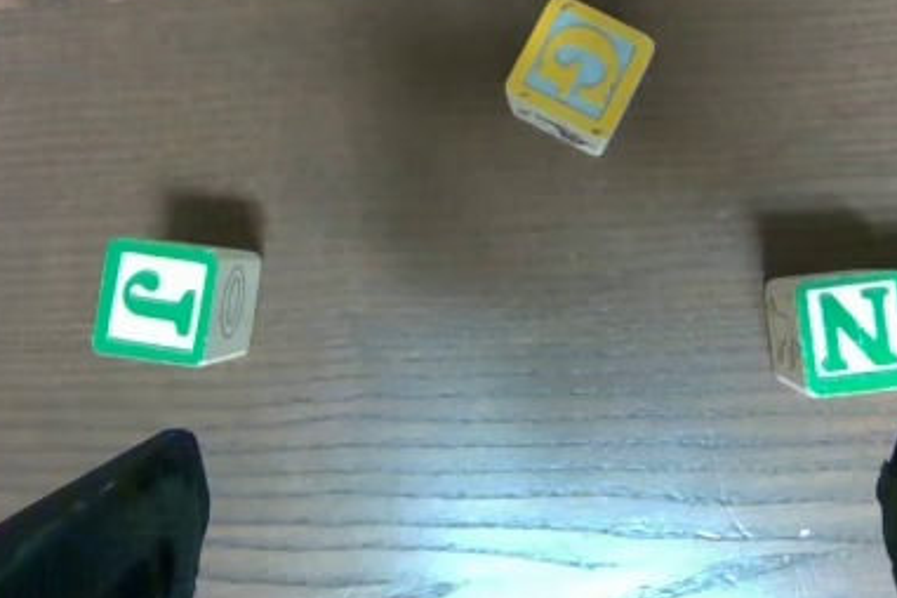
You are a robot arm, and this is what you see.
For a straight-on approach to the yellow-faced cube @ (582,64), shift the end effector 1.2 centimeters right and 1.8 centimeters up.
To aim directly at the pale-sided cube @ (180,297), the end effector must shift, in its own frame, down.
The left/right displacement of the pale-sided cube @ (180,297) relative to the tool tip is 9.1 centimeters left.
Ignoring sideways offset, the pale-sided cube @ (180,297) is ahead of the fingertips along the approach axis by 9.5 centimeters.
